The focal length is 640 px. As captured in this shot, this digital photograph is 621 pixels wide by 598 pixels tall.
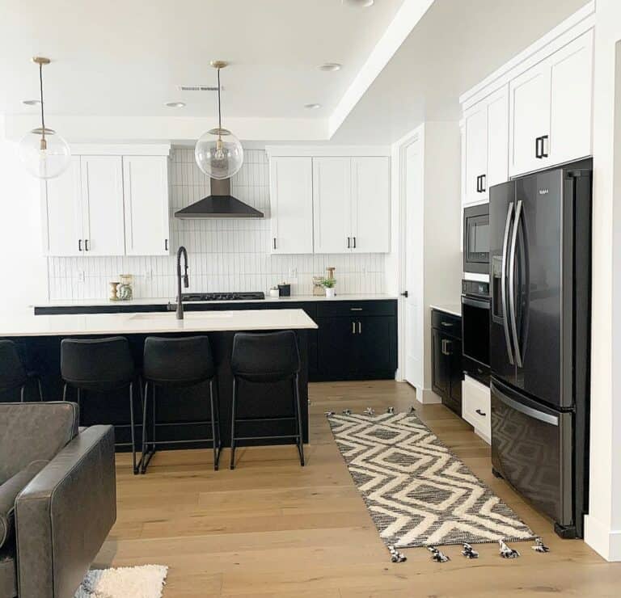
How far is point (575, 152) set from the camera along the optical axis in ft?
10.5

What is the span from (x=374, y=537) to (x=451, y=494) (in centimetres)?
70

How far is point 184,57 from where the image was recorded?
4.30m

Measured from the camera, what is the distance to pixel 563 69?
129 inches

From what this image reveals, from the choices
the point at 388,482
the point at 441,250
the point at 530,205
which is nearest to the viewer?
the point at 530,205

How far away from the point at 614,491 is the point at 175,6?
3.24 metres

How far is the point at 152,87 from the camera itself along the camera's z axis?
16.6 ft

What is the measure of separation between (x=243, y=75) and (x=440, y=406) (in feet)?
10.6

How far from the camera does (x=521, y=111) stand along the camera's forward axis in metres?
3.85

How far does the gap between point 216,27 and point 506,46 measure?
168cm

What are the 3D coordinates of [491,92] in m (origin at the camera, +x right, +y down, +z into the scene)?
(1.22, -1.40, 4.30)

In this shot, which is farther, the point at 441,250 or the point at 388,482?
the point at 441,250

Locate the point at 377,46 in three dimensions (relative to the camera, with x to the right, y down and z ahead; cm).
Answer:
(43, -163, 410)

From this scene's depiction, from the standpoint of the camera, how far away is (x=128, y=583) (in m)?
2.67

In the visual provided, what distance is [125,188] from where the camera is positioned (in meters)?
6.53

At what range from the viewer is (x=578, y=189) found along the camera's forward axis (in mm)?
2875

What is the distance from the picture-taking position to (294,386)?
4.36m

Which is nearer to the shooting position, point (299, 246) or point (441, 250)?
point (441, 250)

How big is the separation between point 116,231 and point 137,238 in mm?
223

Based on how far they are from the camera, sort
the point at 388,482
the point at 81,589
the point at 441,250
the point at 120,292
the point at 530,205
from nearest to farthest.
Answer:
1. the point at 81,589
2. the point at 530,205
3. the point at 388,482
4. the point at 441,250
5. the point at 120,292

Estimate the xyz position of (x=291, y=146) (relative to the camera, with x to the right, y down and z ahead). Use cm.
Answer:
(-20, -161, 673)

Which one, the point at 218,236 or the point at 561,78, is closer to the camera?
the point at 561,78

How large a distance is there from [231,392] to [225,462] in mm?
495
